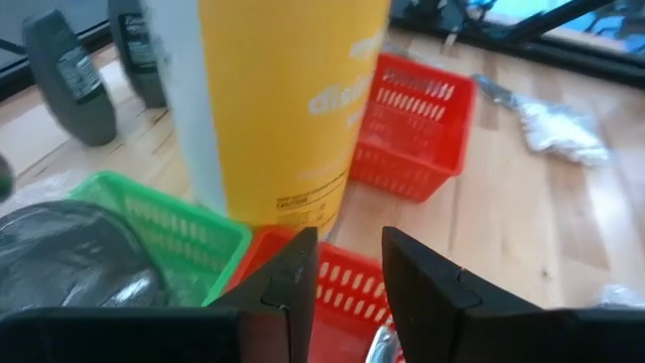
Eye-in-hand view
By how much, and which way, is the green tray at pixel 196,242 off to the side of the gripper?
left by 9.6 centimetres

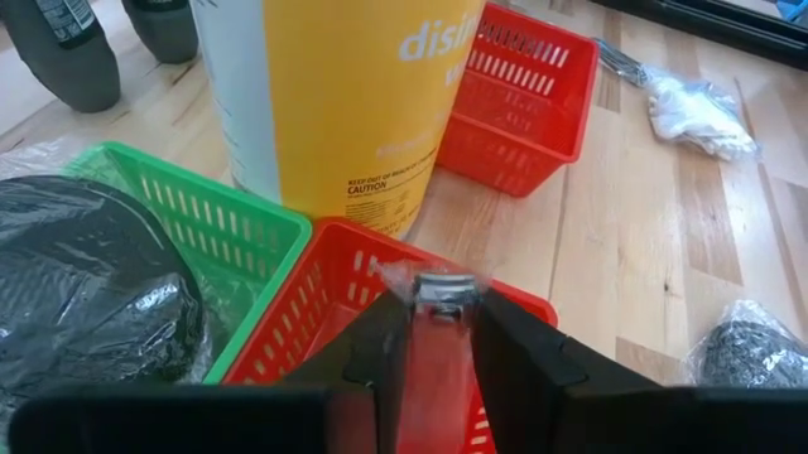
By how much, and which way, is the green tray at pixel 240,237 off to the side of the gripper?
left by 9.5 centimetres

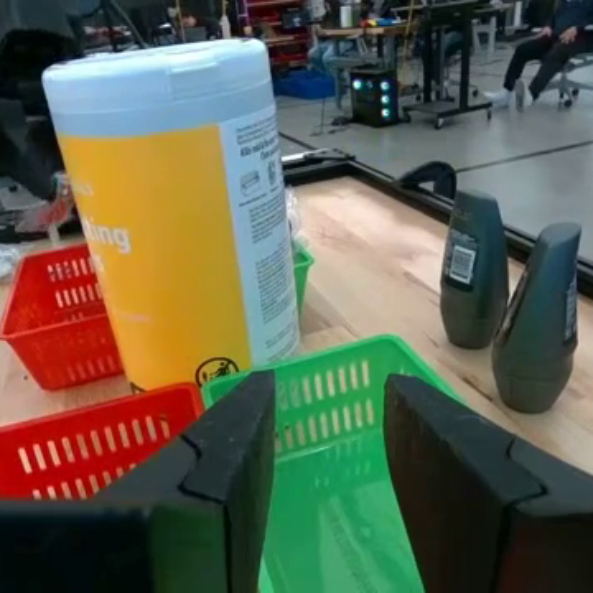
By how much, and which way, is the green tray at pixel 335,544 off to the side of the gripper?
right by 1.5 centimetres

